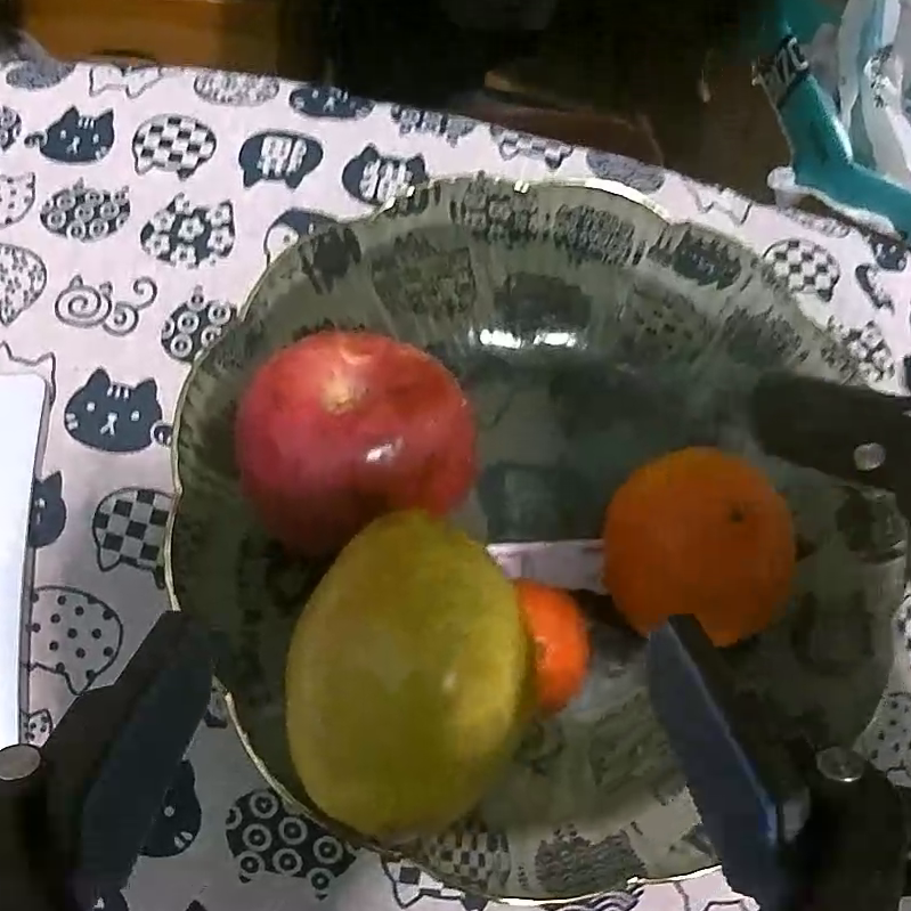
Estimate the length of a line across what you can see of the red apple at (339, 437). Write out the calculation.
Physical size ≈ 7.0 cm
Edges: (239, 473), (463, 393)
Size in pixels = √((463 − 239)² + (473 − 393)²) = 238 px
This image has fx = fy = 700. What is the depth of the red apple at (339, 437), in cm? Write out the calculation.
Distance from the camera = focal length × physical size ÷ size in pixels = 700 × 7.0 ÷ 238 = 20.6 cm
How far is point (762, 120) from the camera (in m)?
0.504
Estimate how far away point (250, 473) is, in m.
0.195
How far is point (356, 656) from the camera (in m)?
0.151
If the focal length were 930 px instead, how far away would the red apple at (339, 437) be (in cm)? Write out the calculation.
Distance from the camera = focal length × physical size ÷ size in pixels = 930 × 7.0 ÷ 238 = 27.4 cm
